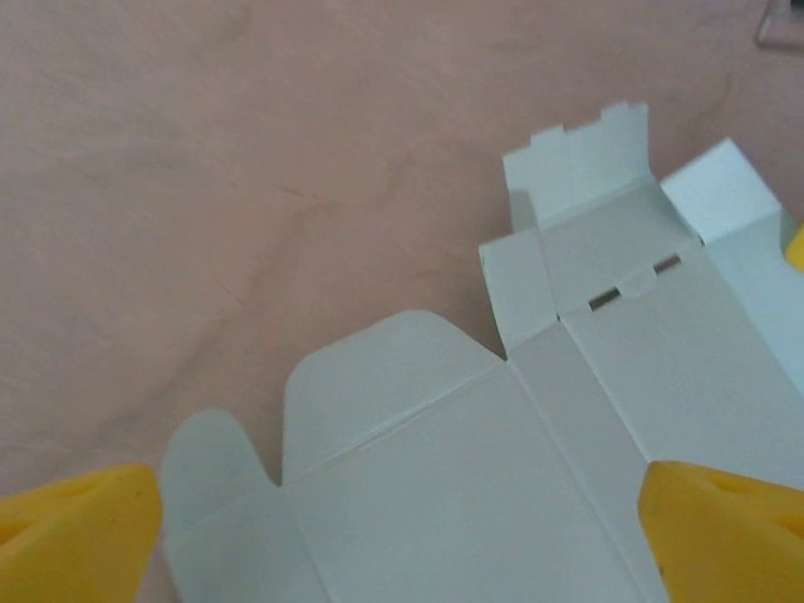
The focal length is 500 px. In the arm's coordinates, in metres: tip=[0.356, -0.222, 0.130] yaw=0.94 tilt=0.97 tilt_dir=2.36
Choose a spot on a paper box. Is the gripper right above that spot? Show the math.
Paper box: pixel (456, 474)
Spot straight below the gripper: (338, 529)
Gap right in the picture: about 0.048 m
Gap up in the picture: about 0.022 m
Picture right, in the arm's axes = (cos(yaw), sin(yaw)) = (cos(0.94), sin(0.94)) = (0.590, 0.808)
Picture up, in the arm's axes = (-sin(yaw), cos(yaw)) = (-0.808, 0.590)
Move = gap right * picture right + gap up * picture up = 0.048 * (0.590, 0.808) + 0.022 * (-0.808, 0.590) = (0.011, 0.052) m
Target = tip + move = (0.356, -0.222) + (0.011, 0.052) = (0.367, -0.170) m
Length of the move = sqrt(0.011^2 + 0.052^2) = 0.053 m
Lined up (within 0.02 m)? 0.053 >= 0.02, so no
